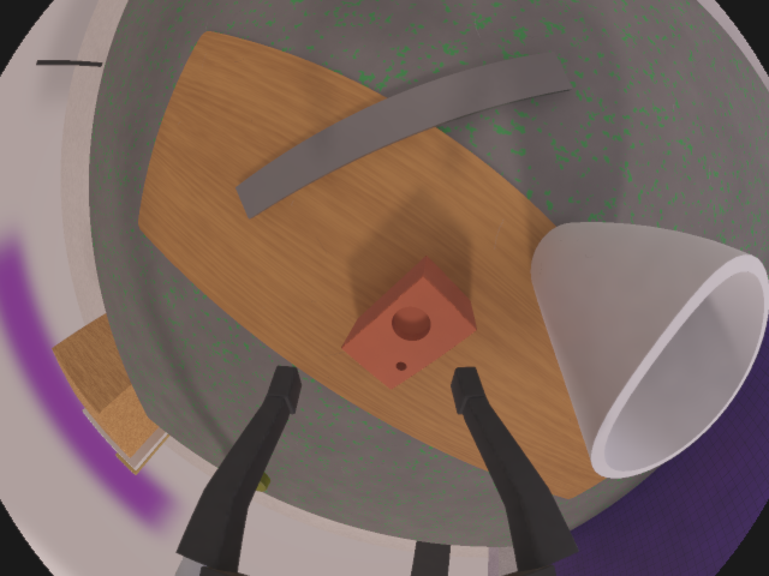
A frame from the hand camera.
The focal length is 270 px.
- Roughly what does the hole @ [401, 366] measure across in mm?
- around 7 millimetres
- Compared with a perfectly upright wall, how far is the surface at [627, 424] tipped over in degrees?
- around 4°
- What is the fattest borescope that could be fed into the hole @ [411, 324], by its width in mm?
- around 21 millimetres
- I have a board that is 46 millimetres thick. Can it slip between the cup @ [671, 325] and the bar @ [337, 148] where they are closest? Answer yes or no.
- yes
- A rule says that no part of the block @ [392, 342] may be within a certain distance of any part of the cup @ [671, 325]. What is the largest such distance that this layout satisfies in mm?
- around 37 millimetres
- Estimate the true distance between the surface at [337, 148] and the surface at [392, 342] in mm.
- around 121 millimetres
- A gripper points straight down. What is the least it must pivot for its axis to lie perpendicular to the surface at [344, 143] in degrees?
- around 0°
